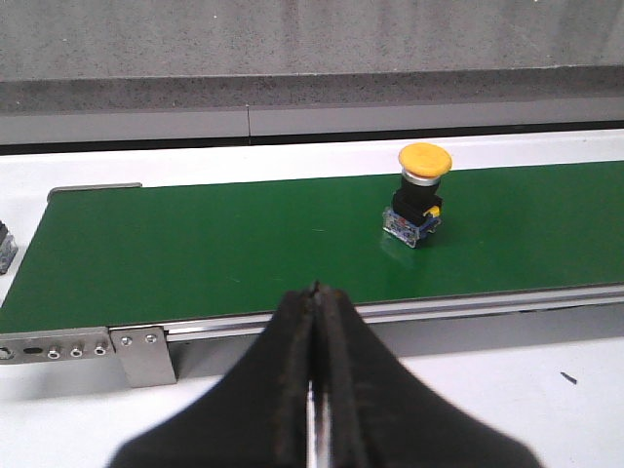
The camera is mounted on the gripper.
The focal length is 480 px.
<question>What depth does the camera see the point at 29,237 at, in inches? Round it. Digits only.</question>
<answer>19</answer>
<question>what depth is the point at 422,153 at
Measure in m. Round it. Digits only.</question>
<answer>0.35</answer>
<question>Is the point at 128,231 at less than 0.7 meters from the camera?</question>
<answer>Yes</answer>
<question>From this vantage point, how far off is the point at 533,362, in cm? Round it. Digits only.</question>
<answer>38</answer>
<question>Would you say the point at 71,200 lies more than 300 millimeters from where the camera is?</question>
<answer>Yes</answer>
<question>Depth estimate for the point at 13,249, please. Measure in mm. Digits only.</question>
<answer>451</answer>
